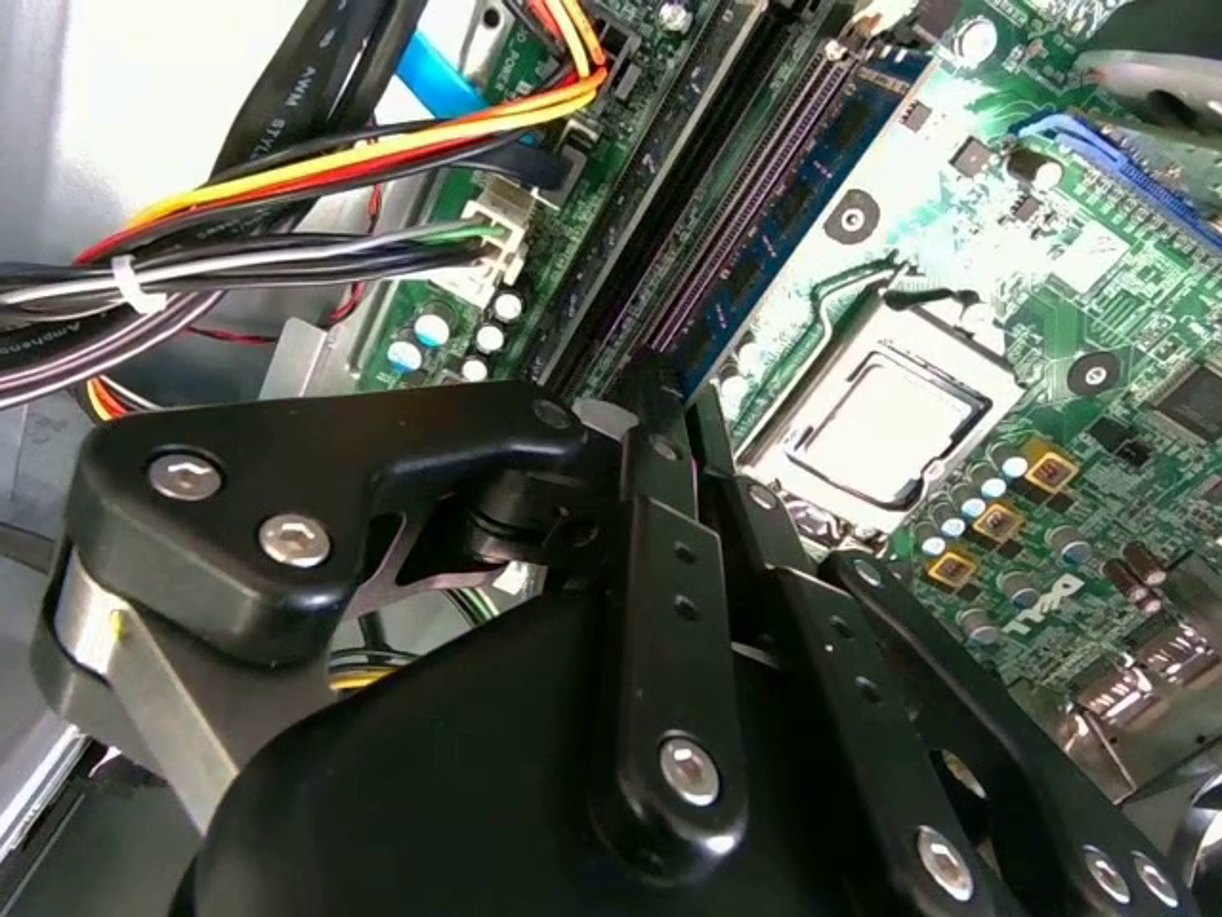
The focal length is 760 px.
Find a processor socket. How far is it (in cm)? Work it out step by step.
Position in the image: (892, 405)
Edges: (817, 506), (956, 328)
Size in the image = sqrt((956 - 817)^2 + (506 - 328)^2) = 226 px
True size ≈ 5.5 cm
Distance from the camera = focal length * true size / size in the image = 760 * 5.5 / 226 = 18.5 cm
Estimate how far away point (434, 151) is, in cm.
11.3
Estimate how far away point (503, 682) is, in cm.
7.6
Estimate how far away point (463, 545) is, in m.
0.114
